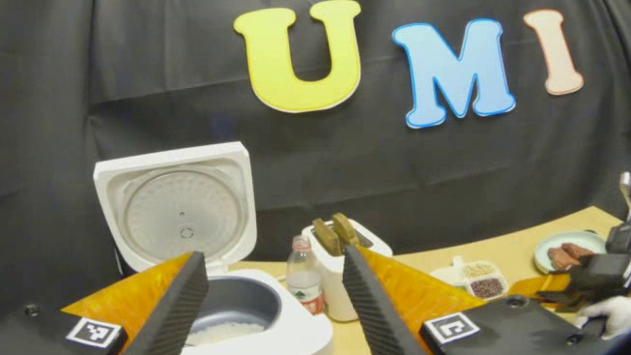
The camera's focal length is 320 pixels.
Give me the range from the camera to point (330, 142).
The depth is 83.7 cm.
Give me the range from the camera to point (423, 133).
The depth is 82.5 cm.
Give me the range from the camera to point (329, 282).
The depth is 56.9 cm.
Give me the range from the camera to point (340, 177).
The depth is 86.0 cm.
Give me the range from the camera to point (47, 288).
The depth is 55.0 cm.
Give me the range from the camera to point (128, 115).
The depth is 81.1 cm.
